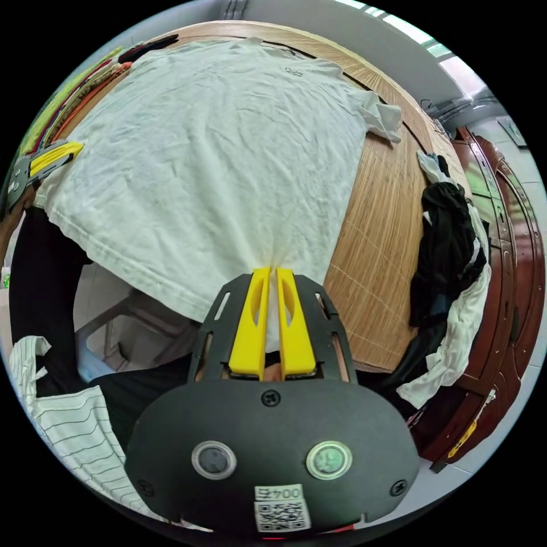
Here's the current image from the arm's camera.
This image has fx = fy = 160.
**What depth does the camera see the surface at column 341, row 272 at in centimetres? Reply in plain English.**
Its depth is about 22.3 centimeters.

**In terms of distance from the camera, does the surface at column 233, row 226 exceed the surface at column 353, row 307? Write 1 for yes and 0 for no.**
0

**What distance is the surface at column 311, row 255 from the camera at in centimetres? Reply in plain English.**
I'd say 20.5 centimeters.

